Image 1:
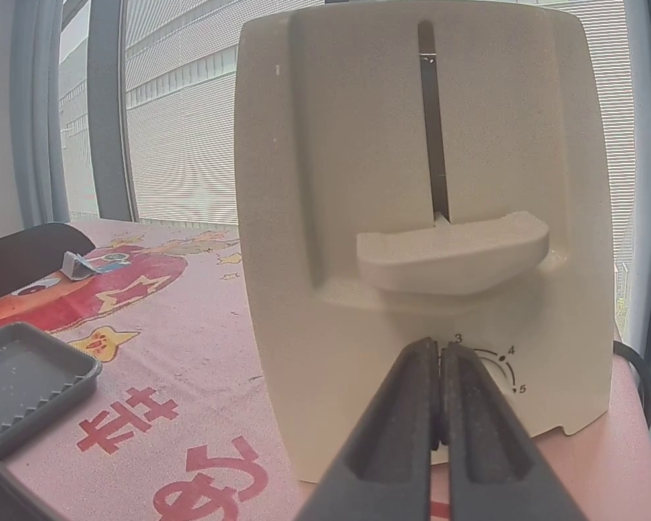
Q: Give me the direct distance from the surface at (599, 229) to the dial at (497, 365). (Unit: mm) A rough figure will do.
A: 55mm
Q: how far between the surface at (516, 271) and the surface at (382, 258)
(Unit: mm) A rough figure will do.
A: 34mm
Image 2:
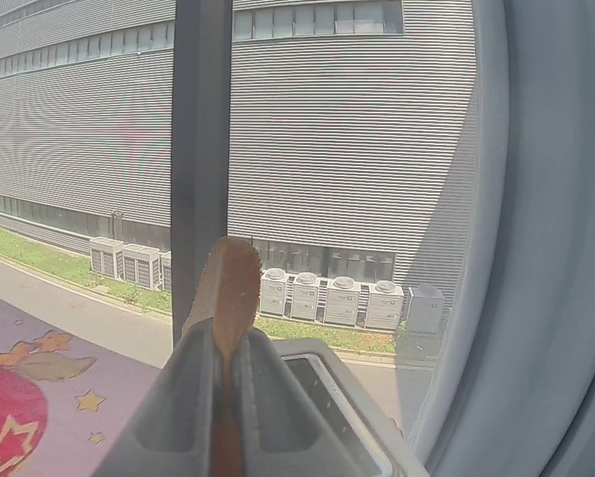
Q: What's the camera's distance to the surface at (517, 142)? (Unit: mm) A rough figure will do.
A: 421mm
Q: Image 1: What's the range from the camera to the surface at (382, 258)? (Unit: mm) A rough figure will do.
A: 84mm
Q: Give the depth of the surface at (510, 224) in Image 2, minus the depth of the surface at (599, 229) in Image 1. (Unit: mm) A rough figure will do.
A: 365mm
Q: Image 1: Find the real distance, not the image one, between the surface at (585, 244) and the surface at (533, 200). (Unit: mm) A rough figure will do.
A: 24mm
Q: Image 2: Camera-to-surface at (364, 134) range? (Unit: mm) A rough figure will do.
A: 682mm
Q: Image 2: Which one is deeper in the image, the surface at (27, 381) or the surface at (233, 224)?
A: the surface at (233, 224)
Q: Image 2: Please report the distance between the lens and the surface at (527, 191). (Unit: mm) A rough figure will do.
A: 425mm
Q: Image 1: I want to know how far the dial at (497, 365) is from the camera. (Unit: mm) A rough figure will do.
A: 99mm
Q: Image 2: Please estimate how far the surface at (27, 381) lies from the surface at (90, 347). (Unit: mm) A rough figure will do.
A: 116mm
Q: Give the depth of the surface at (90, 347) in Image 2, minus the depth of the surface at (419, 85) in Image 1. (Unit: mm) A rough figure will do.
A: 369mm
